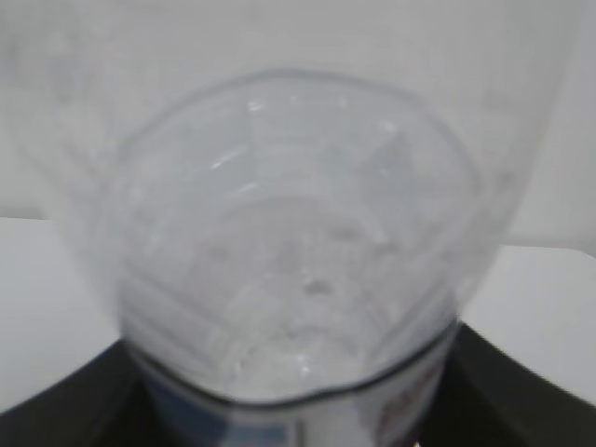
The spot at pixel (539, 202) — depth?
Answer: Close to 445 mm.
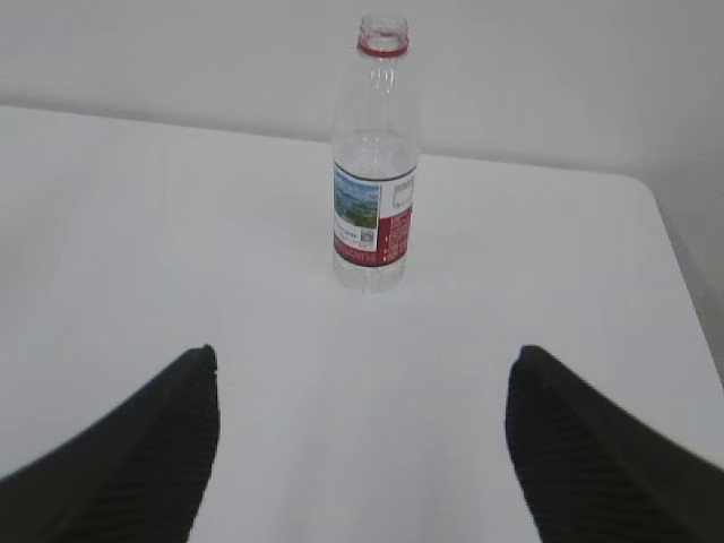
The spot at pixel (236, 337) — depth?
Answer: Close to 430 mm.
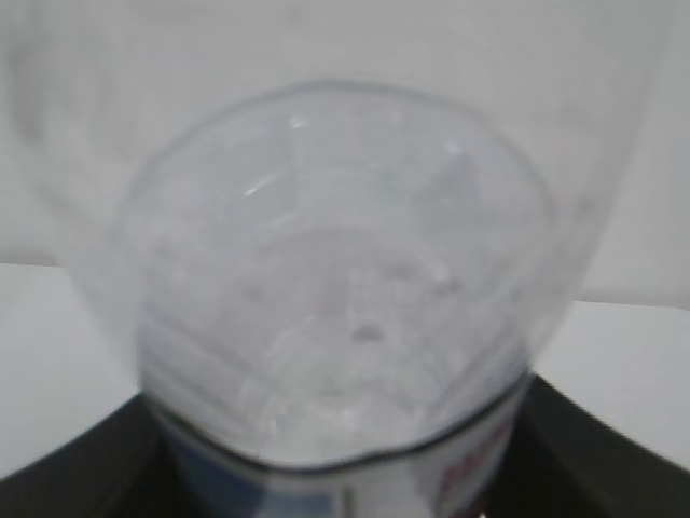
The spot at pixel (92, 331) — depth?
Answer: Close to 421 mm.
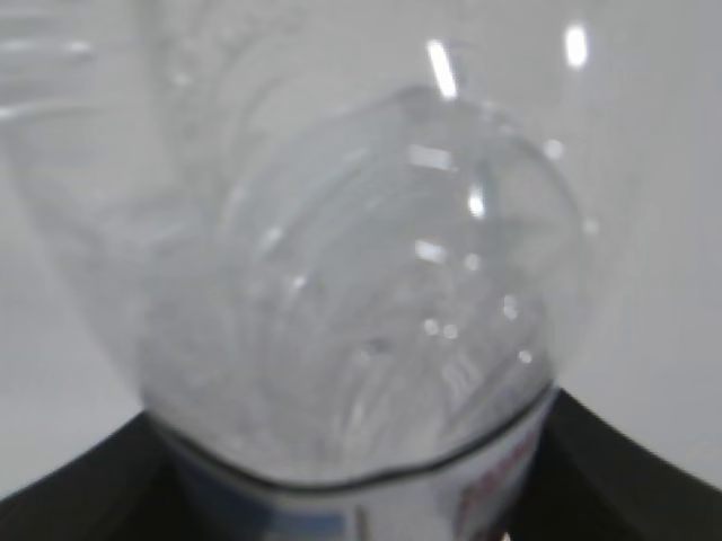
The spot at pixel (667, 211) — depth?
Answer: Close to 302 mm.
